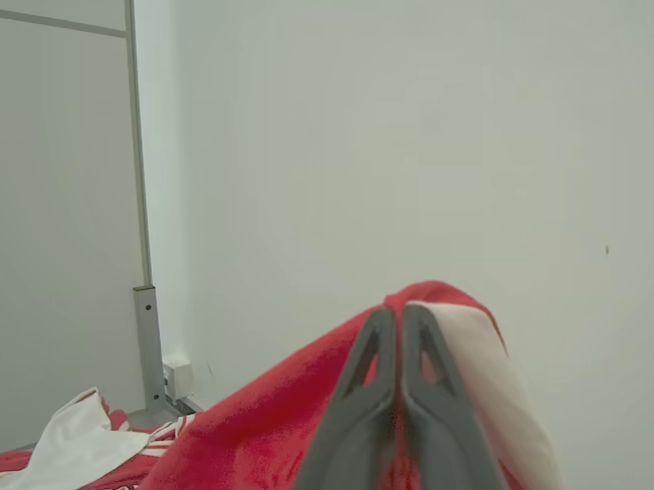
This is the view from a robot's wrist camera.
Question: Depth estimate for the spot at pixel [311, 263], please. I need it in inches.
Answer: 34.1 inches

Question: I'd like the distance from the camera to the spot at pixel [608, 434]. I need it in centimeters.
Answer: 47.5 centimeters

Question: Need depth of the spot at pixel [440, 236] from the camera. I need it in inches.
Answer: 25.6 inches

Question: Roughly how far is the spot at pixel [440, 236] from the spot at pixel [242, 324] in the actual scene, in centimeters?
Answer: 54.1 centimeters

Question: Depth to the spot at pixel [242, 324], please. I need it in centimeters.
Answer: 104.8 centimeters

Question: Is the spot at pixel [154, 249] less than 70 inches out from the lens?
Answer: Yes

